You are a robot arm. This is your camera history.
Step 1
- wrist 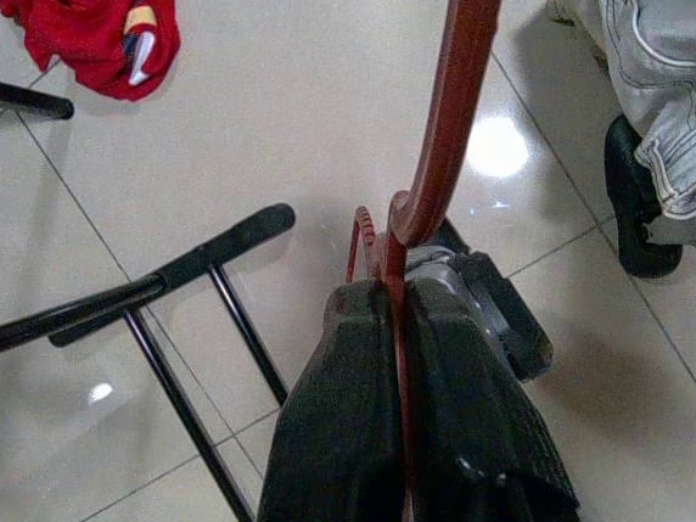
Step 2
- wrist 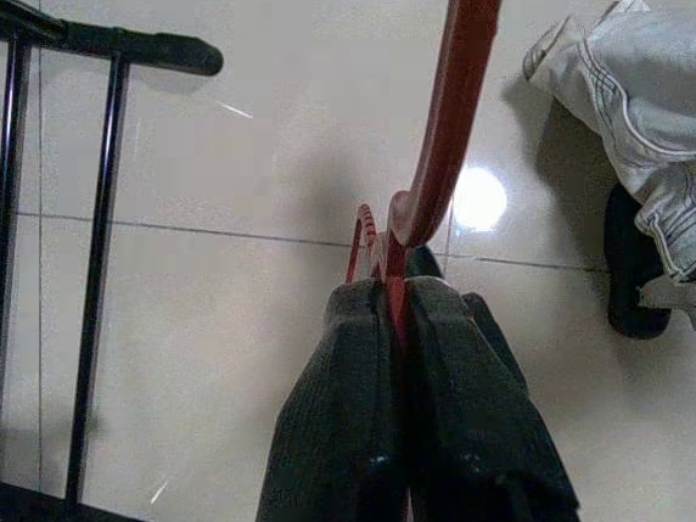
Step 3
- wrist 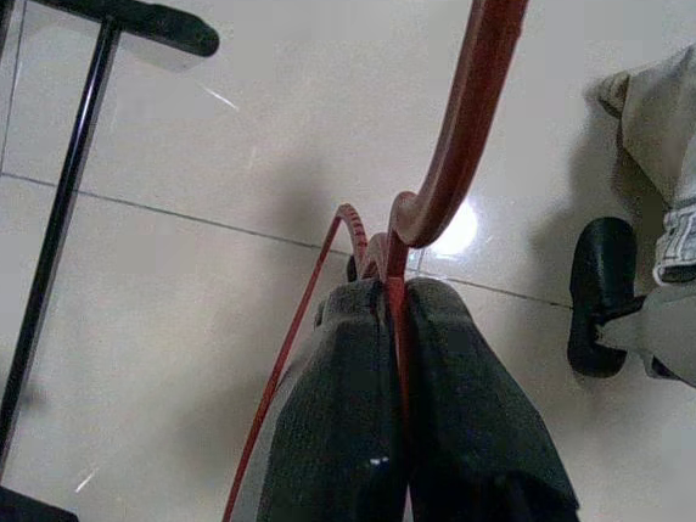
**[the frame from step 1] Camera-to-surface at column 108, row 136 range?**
Estimated at 0.662 m.

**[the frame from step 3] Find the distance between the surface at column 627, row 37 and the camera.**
About 0.561 m.

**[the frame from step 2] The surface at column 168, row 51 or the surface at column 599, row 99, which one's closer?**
Should be the surface at column 599, row 99.

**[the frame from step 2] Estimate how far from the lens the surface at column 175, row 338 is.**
Maybe 0.685 m.

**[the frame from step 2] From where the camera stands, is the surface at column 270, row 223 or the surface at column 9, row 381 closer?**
Pretty sure it's the surface at column 270, row 223.

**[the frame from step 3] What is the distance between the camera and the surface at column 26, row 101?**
Roughly 0.627 m from the viewpoint.

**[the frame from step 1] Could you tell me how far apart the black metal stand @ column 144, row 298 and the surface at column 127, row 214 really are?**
My estimate is 0.132 m.

